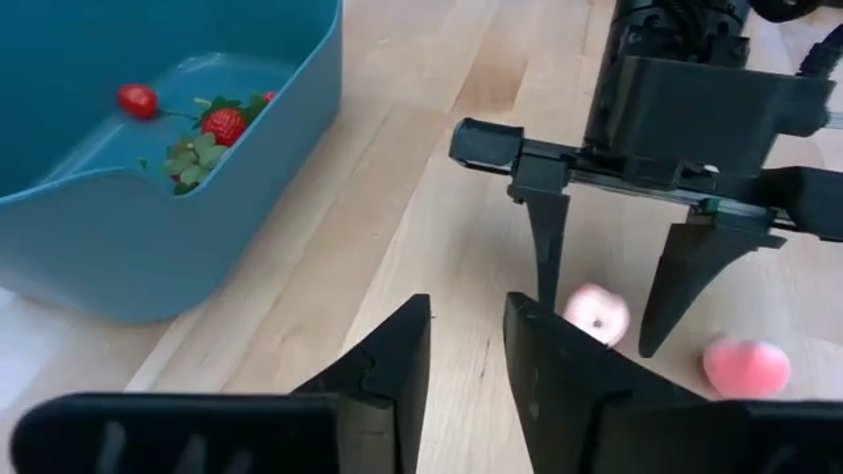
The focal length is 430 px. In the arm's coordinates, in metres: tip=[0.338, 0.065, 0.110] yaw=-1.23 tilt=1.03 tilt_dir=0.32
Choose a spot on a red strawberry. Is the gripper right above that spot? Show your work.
Red strawberry: at (224, 124)
Where the gripper would land: (439, 439)
Gap right in the image ≈ -0.144 m
Gap up in the image ≈ 0.187 m
Image right, in the arm's axes = (cos(yaw), sin(yaw)) = (cos(-1.23), sin(-1.23)) = (0.334, -0.942)
Image up, in the arm's axes = (-sin(yaw), cos(yaw)) = (0.942, 0.334)
Move = gap right × image right + gap up × image up = -0.144 × (0.334, -0.942) + 0.187 × (0.942, 0.334) = (0.128, 0.198) m
New position = tip + move = (0.338, 0.065) + (0.128, 0.198) = (0.466, 0.263) m
Distance to move = √(0.128² + 0.198²) = 0.236 m
Lined up (within 0.02 m)? 0.236 ≥ 0.02, so no
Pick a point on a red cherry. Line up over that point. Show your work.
Red cherry: at (136, 96)
Where the gripper would land: (439, 439)
Gap right in the image ≈ -0.224 m
Gap up in the image ≈ 0.227 m
Image right, in the arm's axes = (cos(yaw), sin(yaw)) = (cos(-1.23), sin(-1.23)) = (0.334, -0.942)
Image up, in the arm's axes = (-sin(yaw), cos(yaw)) = (0.942, 0.334)
Move = gap right × image right + gap up × image up = -0.224 × (0.334, -0.942) + 0.227 × (0.942, 0.334) = (0.139, 0.287) m
New position = tip + move = (0.338, 0.065) + (0.139, 0.287) = (0.477, 0.352) m
Distance to move = √(0.139² + 0.287²) = 0.319 m
Lined up already (within 0.02 m)? 0.319 ≥ 0.02, so no
